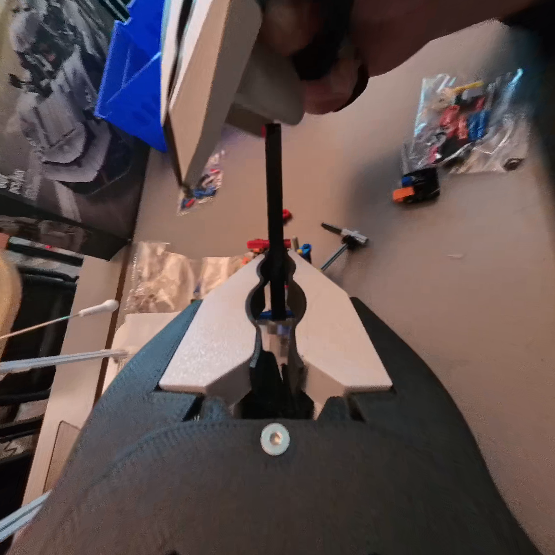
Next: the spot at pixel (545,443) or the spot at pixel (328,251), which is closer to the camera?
the spot at pixel (545,443)
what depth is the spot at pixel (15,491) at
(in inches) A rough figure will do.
51 inches
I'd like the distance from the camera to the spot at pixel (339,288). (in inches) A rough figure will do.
4 inches
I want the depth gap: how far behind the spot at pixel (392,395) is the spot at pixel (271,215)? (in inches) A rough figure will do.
3 inches
